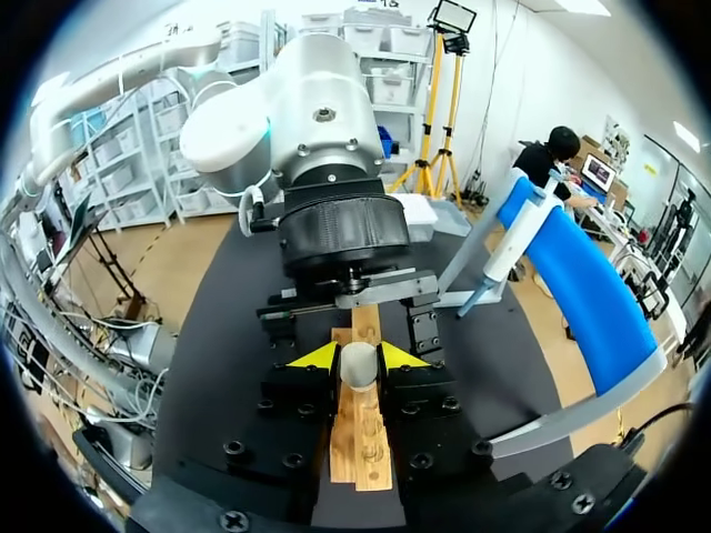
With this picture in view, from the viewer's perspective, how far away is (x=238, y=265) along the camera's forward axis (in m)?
0.479

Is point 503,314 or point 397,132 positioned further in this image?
point 397,132

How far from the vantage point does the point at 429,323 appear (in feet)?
0.553

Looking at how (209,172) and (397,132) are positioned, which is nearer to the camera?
(209,172)

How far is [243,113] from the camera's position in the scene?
0.176 meters

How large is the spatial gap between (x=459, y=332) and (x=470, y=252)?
14.6 cm

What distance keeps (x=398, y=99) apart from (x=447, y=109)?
2.499 ft

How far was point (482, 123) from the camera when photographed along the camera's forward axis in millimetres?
1908

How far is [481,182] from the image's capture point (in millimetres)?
2354

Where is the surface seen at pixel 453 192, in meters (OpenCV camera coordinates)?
(1.026, -0.732, 2.360)

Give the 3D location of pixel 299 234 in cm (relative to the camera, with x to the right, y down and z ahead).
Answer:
(-2.7, -1.1, 10.0)

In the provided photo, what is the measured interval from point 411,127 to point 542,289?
1.832 meters

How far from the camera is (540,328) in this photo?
1191 millimetres

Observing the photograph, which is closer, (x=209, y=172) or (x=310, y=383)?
(x=310, y=383)

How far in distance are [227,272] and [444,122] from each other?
2.275 metres

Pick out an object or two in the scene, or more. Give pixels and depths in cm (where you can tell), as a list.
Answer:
- stopper (358, 364)
- rack (361, 445): 17.9 cm
- pipette (521, 238): 20.7 cm

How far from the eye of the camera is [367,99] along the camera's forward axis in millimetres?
173

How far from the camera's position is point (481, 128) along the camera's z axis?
194.4cm
